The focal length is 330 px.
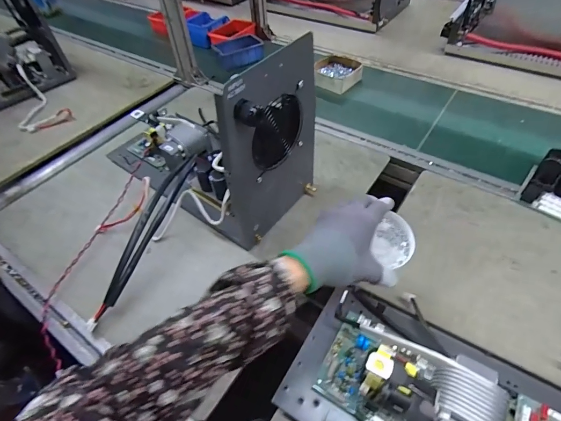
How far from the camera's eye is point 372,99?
2.928ft

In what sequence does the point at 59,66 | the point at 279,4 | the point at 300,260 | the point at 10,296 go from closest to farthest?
the point at 300,260 < the point at 10,296 < the point at 59,66 < the point at 279,4

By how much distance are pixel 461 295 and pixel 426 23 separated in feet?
3.728

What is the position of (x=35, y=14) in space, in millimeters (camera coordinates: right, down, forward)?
(-707, -566, 968)

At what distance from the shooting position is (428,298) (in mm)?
511

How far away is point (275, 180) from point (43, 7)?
1.675m

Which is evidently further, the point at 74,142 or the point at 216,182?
the point at 74,142

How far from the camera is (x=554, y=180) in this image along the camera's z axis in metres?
0.614

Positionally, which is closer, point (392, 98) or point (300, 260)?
point (300, 260)

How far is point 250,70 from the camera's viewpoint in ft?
1.292

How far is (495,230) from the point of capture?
57.9 cm

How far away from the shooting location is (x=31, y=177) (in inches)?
31.06

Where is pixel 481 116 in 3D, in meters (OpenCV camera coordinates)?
(0.486, -0.228, 0.806)

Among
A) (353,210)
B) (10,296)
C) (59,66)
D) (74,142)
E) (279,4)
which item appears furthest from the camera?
(279,4)

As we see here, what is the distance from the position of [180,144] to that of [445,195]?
535 millimetres

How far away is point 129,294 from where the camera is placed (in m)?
0.540

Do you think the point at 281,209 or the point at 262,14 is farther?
the point at 262,14

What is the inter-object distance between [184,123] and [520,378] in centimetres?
70.4

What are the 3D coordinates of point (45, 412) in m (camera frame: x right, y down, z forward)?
(-0.173, 0.149, 0.248)

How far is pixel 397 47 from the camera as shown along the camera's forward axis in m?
1.095

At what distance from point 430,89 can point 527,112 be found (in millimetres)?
233

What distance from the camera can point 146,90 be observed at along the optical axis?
992mm

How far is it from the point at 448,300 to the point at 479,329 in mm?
54
